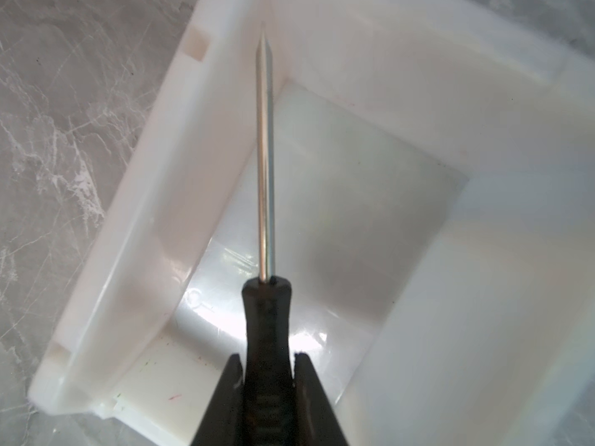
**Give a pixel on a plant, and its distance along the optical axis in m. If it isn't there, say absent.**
absent

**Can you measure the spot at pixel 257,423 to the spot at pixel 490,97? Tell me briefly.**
Around 0.110 m.

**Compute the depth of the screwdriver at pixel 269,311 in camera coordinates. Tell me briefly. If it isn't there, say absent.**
Depth: 0.088 m.

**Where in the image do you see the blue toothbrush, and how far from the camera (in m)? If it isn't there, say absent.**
absent

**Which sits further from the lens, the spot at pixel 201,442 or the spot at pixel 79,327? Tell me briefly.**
It's the spot at pixel 79,327.

